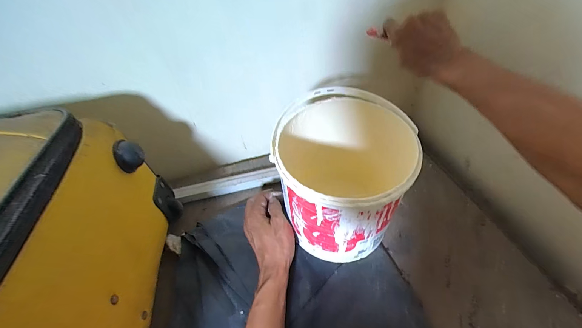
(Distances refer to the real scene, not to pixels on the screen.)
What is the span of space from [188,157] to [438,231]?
19.71 inches

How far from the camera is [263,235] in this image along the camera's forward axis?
37.5 cm

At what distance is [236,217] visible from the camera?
449 millimetres

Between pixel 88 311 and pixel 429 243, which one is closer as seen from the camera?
pixel 88 311

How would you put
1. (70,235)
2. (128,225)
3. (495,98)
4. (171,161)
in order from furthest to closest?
(171,161)
(128,225)
(495,98)
(70,235)

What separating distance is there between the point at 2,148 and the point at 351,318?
0.426 metres

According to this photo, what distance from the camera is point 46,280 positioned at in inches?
8.74

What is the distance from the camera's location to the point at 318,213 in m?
0.304

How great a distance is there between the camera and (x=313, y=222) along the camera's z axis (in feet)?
1.074

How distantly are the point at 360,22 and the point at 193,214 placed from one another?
0.470m

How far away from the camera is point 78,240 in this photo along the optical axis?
10.05 inches

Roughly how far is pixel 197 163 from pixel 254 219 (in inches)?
10.18

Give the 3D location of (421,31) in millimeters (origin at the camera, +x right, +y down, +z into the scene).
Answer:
(180, -184, 355)

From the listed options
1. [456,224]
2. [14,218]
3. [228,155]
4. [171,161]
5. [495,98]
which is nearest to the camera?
[14,218]

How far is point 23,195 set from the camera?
23.4cm

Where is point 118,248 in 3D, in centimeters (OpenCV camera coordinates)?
(-20.4, 10.0, 30.4)

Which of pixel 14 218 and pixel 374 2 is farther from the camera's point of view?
pixel 374 2

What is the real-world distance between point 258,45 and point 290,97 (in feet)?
0.390

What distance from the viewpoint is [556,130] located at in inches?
8.77

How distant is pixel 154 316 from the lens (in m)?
0.344

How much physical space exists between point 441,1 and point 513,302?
48.4 cm

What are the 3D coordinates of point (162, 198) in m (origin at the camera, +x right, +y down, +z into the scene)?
(-0.218, 0.059, 0.435)

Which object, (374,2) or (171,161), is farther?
(171,161)
